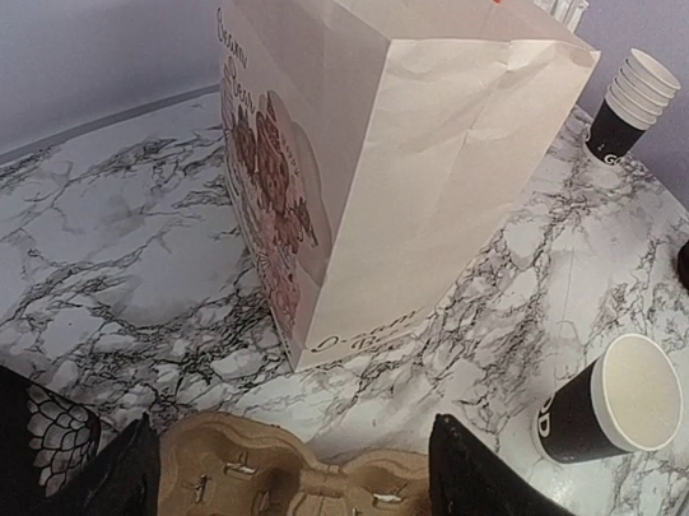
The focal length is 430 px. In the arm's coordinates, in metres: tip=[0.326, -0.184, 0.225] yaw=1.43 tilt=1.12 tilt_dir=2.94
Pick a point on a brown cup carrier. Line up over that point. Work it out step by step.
Brown cup carrier: at (228, 465)
Spot straight below the gripper: (260, 491)
Offset right in the image ≈ -0.022 m
Offset up in the image ≈ 0.018 m
Image right, in the arm's axes = (cos(yaw), sin(yaw)) = (cos(1.43), sin(1.43)) = (0.140, 0.990)
Image up, in the arm's axes = (-sin(yaw), cos(yaw)) = (-0.990, 0.140)
Move = offset right × image right + offset up × image up = -0.022 × (0.140, 0.990) + 0.018 × (-0.990, 0.140) = (-0.021, -0.019) m
Target = tip + move = (0.326, -0.184) + (-0.021, -0.019) = (0.305, -0.203) m
Distance to move = √((-0.021)² + (-0.019)²) = 0.028 m
Lined up to begin with (within 0.02 m)? 0.028 ≥ 0.02, so no
